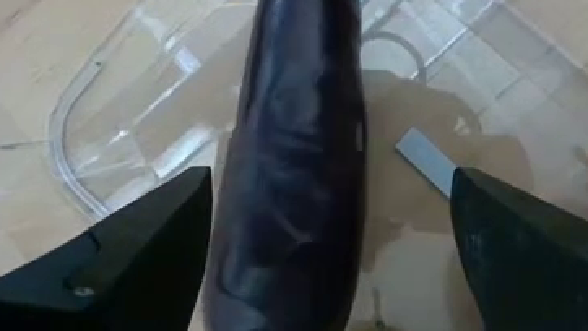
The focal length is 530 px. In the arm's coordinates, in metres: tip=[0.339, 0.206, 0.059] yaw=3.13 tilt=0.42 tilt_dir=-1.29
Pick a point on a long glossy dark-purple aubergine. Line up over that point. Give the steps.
Long glossy dark-purple aubergine: at (293, 109)
Spot straight below the gripper: (339, 184)
Error right in the picture ≈ -0.010 m
Error up in the picture ≈ 0.018 m
Picture right, in the arm's axes = (cos(yaw), sin(yaw)) = (cos(3.13), sin(3.13)) = (-1.000, 0.012)
Picture up, in the arm's axes = (-sin(yaw), cos(yaw)) = (-0.012, -1.000)
Move = error right × picture right + error up × picture up = -0.010 × (-1.000, 0.012) + 0.018 × (-0.012, -1.000) = (0.010, -0.018) m
Goal = tip + move = (0.339, 0.206) + (0.010, -0.018) = (0.349, 0.188) m
Distance to move = √(0.010² + (-0.018)²) = 0.021 m
Lined up to begin with (within 0.02 m)? 0.021 ≥ 0.02, so no
